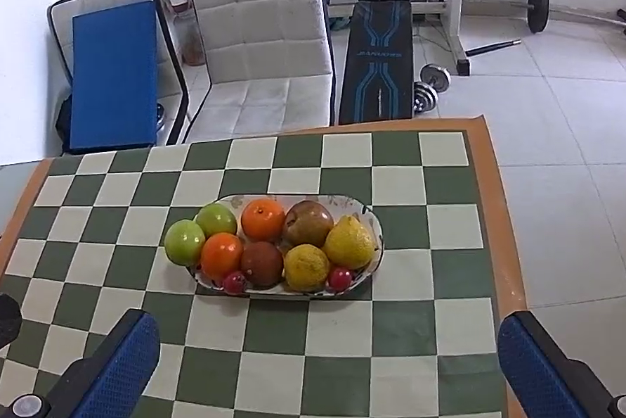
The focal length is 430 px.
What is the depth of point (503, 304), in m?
0.512
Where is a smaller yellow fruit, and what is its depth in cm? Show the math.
Pixel: (304, 265)
Edge pixels: (307, 245), (307, 291)
Size in the image = 291 - 245 = 46 px
Physical size ≈ 5.6 cm
Depth = focal length × physical size / size in the image = 430 × 5.6 / 46 = 52.3 cm
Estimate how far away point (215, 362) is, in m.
0.504
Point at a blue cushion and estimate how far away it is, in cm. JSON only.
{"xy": [113, 43], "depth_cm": 113.6}
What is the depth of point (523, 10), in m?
2.275
